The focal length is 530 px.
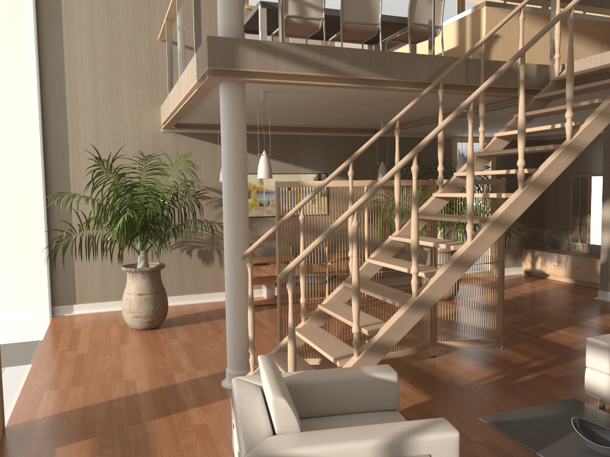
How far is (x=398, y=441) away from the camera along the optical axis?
6.93ft

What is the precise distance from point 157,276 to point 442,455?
4484 millimetres

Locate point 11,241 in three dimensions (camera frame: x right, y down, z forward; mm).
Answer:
(-2319, 106, 4167)

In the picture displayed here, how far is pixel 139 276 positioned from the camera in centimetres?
590

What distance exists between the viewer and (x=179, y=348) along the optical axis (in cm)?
528

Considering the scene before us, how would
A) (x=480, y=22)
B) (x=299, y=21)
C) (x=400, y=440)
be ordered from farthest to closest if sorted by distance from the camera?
(x=480, y=22)
(x=299, y=21)
(x=400, y=440)

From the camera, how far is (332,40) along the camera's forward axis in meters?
5.59

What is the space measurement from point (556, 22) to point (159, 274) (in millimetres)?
4614

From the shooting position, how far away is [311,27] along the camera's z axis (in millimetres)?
5117

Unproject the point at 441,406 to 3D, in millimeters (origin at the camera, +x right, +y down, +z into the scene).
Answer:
(978, 1282, 3797)

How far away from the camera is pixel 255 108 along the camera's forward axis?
19.3 feet

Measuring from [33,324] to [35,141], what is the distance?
2100 millimetres

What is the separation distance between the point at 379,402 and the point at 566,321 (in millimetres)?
4218

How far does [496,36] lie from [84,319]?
593 cm

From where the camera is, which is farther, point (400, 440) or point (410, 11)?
point (410, 11)

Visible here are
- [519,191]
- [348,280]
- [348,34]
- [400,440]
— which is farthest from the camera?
[348,34]

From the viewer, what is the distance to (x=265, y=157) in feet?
16.0

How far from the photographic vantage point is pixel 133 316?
231 inches

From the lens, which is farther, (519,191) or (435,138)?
(435,138)

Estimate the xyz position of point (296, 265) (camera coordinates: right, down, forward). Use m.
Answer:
(-0.05, 0.21, 3.07)

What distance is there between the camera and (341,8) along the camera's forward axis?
5149 millimetres

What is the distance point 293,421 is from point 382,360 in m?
2.78
